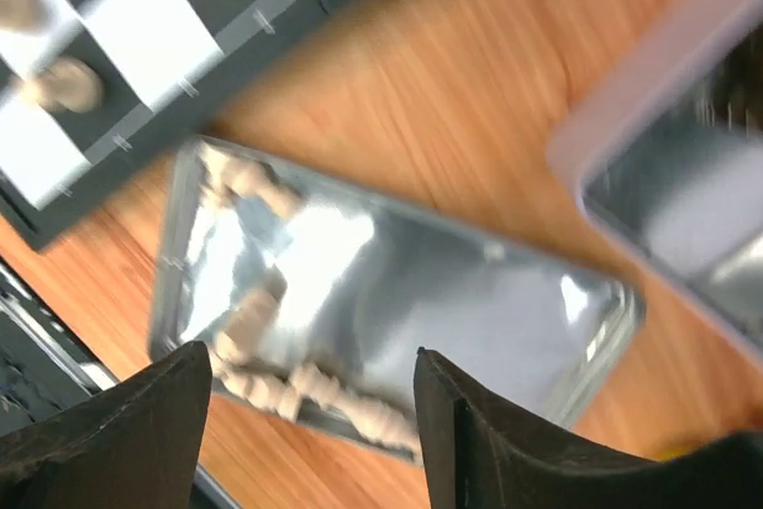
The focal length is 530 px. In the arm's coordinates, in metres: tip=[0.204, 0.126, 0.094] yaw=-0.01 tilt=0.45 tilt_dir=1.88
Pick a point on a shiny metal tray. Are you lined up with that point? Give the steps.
Shiny metal tray: pixel (403, 283)
Going straight down, the gripper lands at: (347, 250)
Gap right in the picture ≈ 0.024 m
Gap up in the picture ≈ -0.014 m
Picture right, in the arm's axes = (cos(yaw), sin(yaw)) = (cos(-0.01), sin(-0.01)) = (1.000, -0.010)
Picture up, in the arm's axes = (-sin(yaw), cos(yaw)) = (0.010, 1.000)
Move = gap right · picture right + gap up · picture up = 0.024 · (1.000, -0.010) + (-0.014) · (0.010, 1.000) = (0.024, -0.014) m
Target = tip + move = (0.204, 0.126) + (0.024, -0.014) = (0.228, 0.112) m
Distance to move = √(0.024² + (-0.014)²) = 0.028 m
Lined up (within 0.02 m)? 0.028 ≥ 0.02, so no
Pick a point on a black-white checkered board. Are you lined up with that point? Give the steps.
Black-white checkered board: pixel (173, 52)
Going straight down, the gripper lands at: (347, 250)
Gap right in the picture ≈ -0.058 m
Gap up in the picture ≈ 0.076 m
Picture right, in the arm's axes = (cos(yaw), sin(yaw)) = (cos(-0.01), sin(-0.01)) = (1.000, -0.010)
Picture up, in the arm's axes = (-sin(yaw), cos(yaw)) = (0.010, 1.000)
Move = gap right · picture right + gap up · picture up = -0.058 · (1.000, -0.010) + 0.076 · (0.010, 1.000) = (-0.057, 0.077) m
Target = tip + move = (0.204, 0.126) + (-0.057, 0.077) = (0.147, 0.203) m
Distance to move = √((-0.057)² + 0.077²) = 0.096 m
Lined up (within 0.02 m)? 0.096 ≥ 0.02, so no
